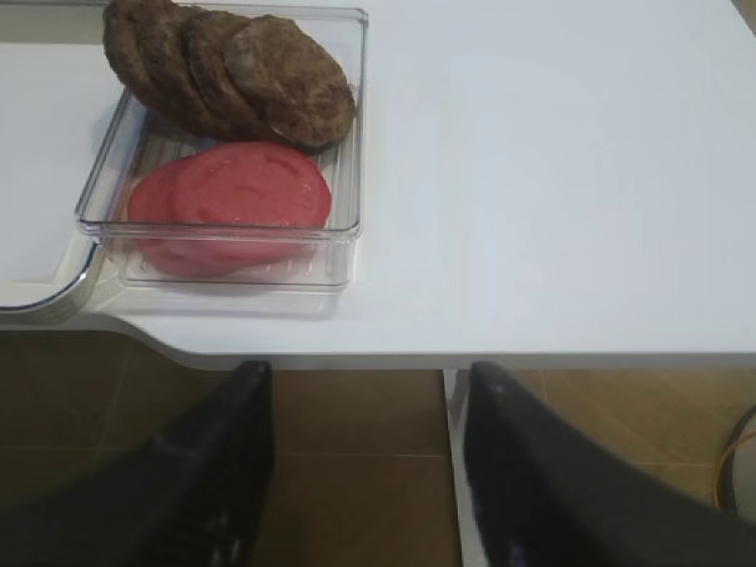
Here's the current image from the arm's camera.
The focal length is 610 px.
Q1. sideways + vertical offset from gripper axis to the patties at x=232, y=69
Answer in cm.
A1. left 7.5 cm and up 5.2 cm

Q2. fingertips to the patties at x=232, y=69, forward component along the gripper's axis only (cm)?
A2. 25.0 cm

